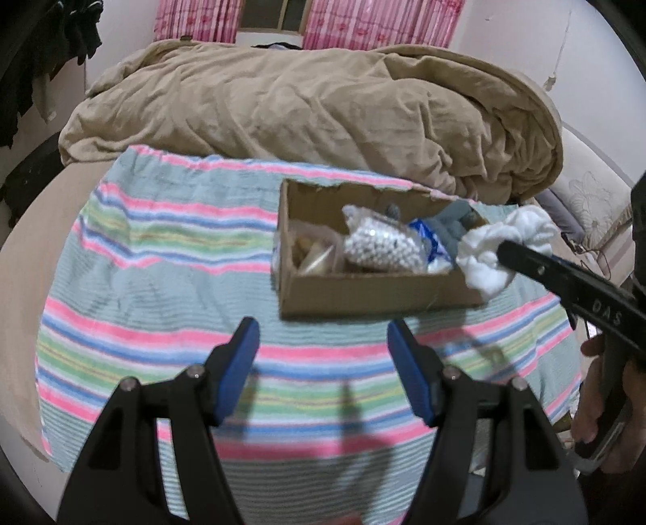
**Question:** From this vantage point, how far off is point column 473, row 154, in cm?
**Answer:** 38.4

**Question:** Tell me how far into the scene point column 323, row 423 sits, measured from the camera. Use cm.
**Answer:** 14.9

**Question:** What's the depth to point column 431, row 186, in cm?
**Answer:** 41.2

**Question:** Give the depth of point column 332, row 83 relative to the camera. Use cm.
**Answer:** 35.9

